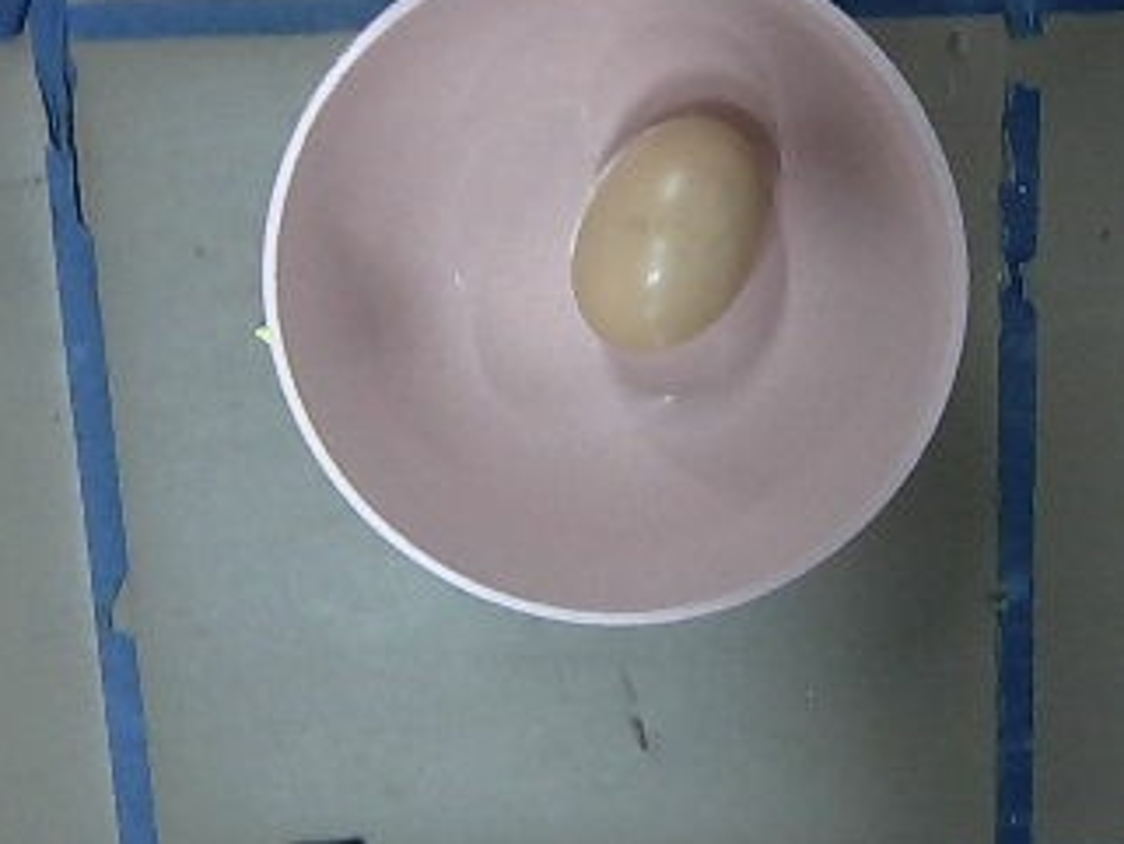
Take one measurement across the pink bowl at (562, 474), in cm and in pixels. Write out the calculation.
True size ≈ 14.9 cm
Opposite edges: (264, 276), (964, 276)
Size in the image = 964 - 264 = 700 px
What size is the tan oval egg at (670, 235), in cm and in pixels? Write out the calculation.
True size ≈ 5.8 cm
Opposite edges: (615, 345), (727, 123)
Size in the image = √((727 - 615)² + (345 - 123)²) = 249 px
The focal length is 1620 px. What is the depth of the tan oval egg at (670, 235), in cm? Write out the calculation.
Distance from the camera = focal length · true size / size in the image = 1620 · 5.8 / 249 = 37.7 cm
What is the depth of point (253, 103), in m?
0.403
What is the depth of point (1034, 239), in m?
0.416
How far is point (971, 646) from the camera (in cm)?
44.0
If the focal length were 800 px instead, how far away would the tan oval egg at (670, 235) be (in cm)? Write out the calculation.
Distance from the camera = focal length · true size / size in the image = 800 · 5.8 / 249 = 18.6 cm
